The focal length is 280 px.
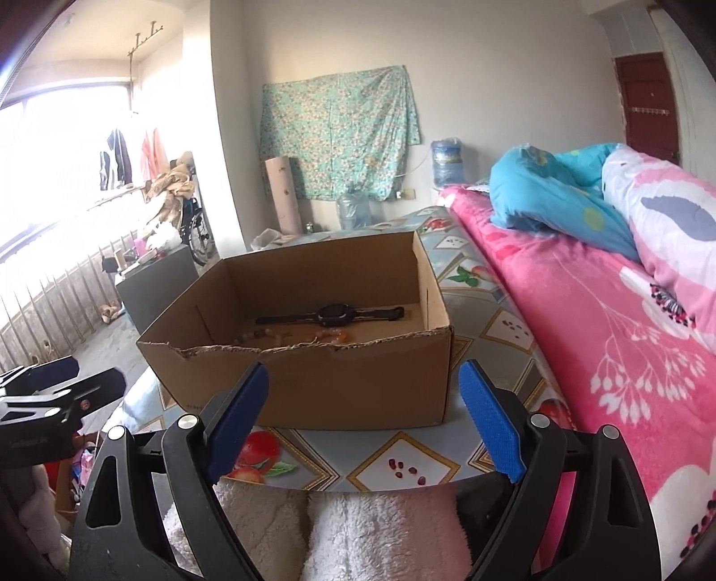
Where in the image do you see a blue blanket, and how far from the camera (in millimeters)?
(551, 201), 420 millimeters

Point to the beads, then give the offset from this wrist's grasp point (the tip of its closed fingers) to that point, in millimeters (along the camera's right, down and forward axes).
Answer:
(334, 334), offset (-42, 17, 229)

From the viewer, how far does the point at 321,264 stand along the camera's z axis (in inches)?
15.33

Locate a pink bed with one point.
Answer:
(604, 322)

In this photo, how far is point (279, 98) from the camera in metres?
1.784

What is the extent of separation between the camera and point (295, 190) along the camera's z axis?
7.168 feet

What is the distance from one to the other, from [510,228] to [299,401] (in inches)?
21.55

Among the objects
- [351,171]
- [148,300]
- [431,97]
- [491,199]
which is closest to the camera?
[491,199]

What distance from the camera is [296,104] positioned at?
1.801 m

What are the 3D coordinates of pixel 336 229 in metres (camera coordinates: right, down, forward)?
(-0.252, -0.560, 2.337)

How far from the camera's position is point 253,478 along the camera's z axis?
19.2 centimetres

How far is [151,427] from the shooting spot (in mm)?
251

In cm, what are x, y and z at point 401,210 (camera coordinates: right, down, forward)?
(29.6, -68.5, 215.5)

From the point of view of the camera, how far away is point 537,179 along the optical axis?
432 mm

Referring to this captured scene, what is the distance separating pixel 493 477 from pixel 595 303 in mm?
272

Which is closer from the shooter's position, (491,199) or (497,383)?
(497,383)

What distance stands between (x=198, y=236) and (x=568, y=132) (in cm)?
340.2

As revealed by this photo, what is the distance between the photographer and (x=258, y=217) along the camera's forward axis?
2149 millimetres

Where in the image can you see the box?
[322, 380]

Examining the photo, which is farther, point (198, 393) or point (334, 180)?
point (334, 180)

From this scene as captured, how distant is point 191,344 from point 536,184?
25.00 inches
